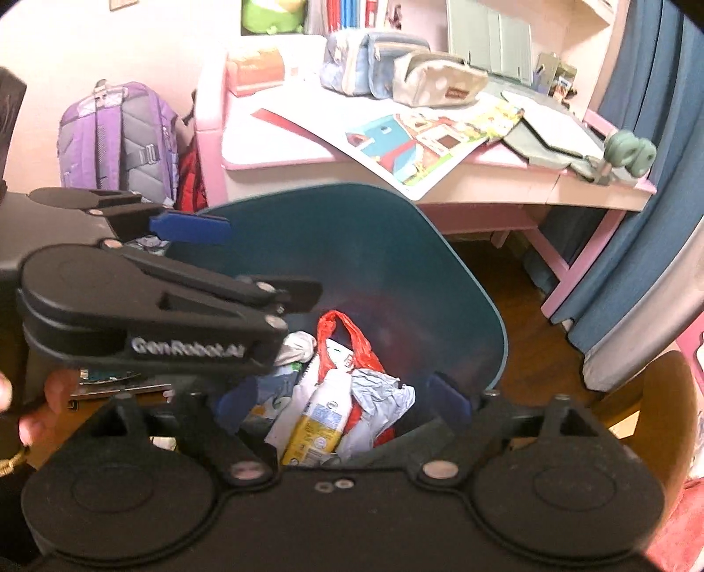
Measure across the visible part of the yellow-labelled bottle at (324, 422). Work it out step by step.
Actual span ~ 4.8 cm
Edge pixels: (303, 412), (342, 432)
Apparent span = sqrt((342 - 303)**2 + (432 - 412)**2) = 44 px
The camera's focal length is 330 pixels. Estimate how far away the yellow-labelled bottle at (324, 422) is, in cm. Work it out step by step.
Distance = focal length * actual span / apparent span = 330 * 4.8 / 44 = 36.0 cm
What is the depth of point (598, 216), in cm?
86.0
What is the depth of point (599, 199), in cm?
55.3
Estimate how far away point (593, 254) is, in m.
0.905
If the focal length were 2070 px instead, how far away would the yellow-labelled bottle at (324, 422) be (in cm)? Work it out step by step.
Distance = focal length * actual span / apparent span = 2070 * 4.8 / 44 = 225.8 cm
